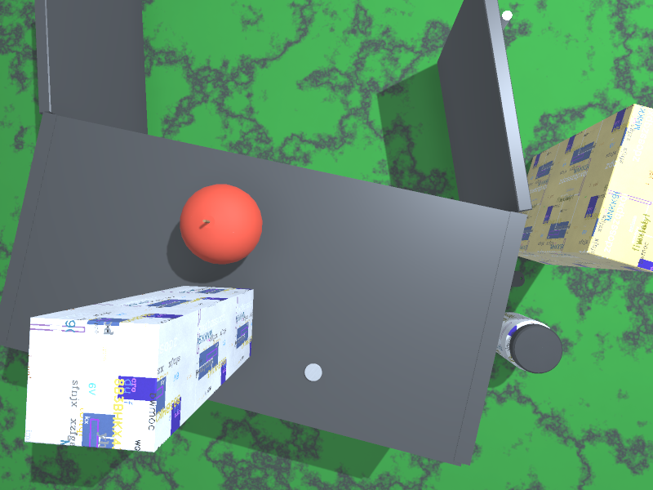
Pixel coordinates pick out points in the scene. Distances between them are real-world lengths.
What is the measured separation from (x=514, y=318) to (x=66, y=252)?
56.8cm

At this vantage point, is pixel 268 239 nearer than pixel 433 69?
Yes

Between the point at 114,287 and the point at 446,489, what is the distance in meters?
0.56

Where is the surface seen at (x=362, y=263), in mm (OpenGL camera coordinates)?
(38, -19, -413)

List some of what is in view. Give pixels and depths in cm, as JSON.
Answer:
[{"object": "coin", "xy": [313, 371], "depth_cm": 41.4}, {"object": "jar", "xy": [529, 344], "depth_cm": 51.0}, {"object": "box", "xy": [133, 365], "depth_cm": 22.0}]

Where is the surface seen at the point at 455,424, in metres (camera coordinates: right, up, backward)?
(0.130, -0.182, -0.404)

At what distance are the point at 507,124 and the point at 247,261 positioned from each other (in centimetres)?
30.2

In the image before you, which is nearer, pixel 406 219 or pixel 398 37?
pixel 406 219

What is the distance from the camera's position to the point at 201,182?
42.7 centimetres

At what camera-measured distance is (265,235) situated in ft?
1.38

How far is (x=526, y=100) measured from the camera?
0.61m

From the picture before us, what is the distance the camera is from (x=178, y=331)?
0.24 meters

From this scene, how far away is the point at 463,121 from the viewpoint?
534 mm

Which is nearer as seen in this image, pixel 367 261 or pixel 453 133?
pixel 367 261

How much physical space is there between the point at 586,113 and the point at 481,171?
0.26 m

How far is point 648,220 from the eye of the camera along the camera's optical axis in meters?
0.38

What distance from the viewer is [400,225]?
0.41m

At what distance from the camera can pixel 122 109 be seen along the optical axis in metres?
0.58
